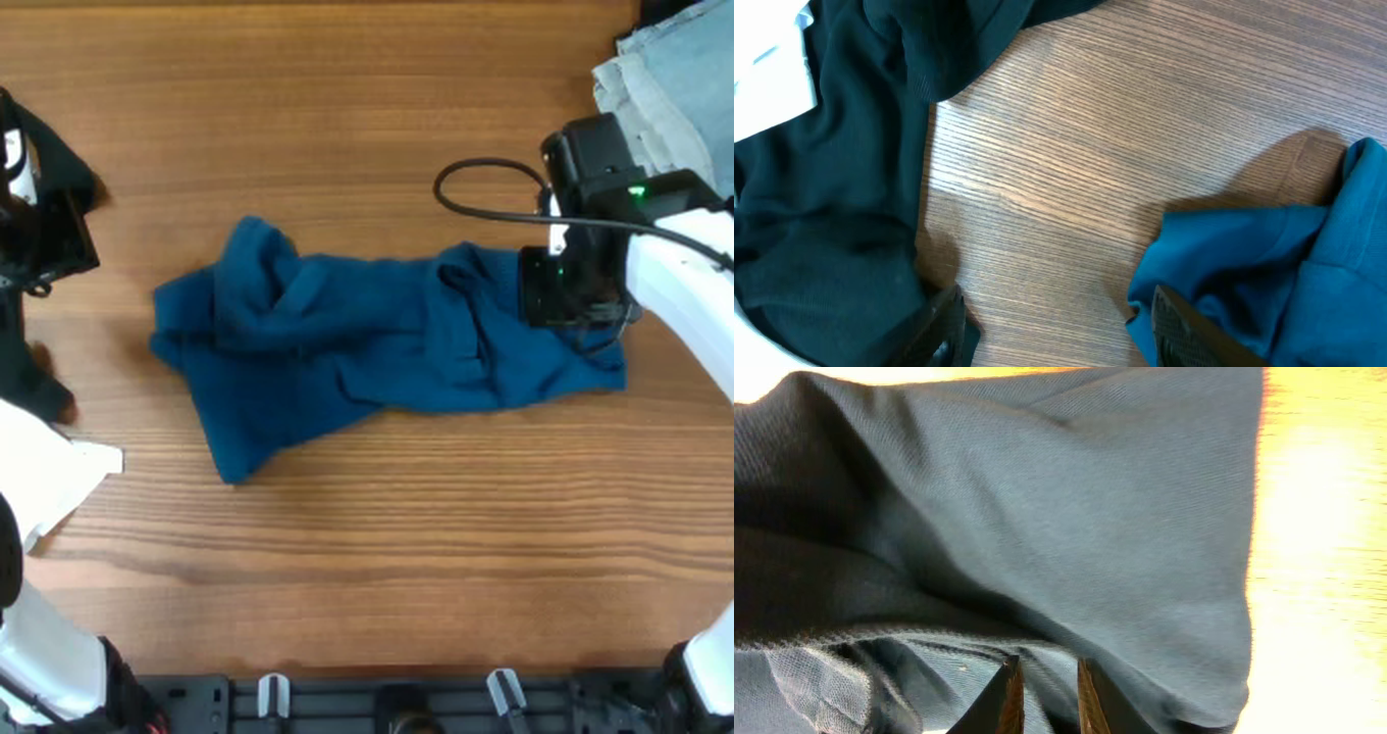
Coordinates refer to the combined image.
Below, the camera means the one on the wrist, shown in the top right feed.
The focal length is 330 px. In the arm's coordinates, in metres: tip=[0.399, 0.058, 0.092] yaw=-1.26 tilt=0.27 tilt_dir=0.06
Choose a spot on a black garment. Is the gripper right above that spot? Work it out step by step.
Black garment: pixel (825, 204)
Spot straight below the gripper: (1047, 207)
Gap right in the picture ≈ -0.118 m
Gap up in the picture ≈ 0.006 m
Picture right, in the arm's axes = (cos(yaw), sin(yaw)) = (cos(-1.26), sin(-1.26)) = (0.306, -0.952)
Picture up, in the arm's axes = (-sin(yaw), cos(yaw)) = (0.952, 0.306)
Move = gap right · picture right + gap up · picture up = -0.118 · (0.306, -0.952) + 0.006 · (0.952, 0.306) = (-0.030, 0.114) m
Target = tip + move = (0.399, 0.058) + (-0.030, 0.114) = (0.369, 0.172) m
Distance to move = √((-0.030)² + 0.114²) = 0.118 m
Lined up (within 0.02 m)? 0.118 ≥ 0.02, so no
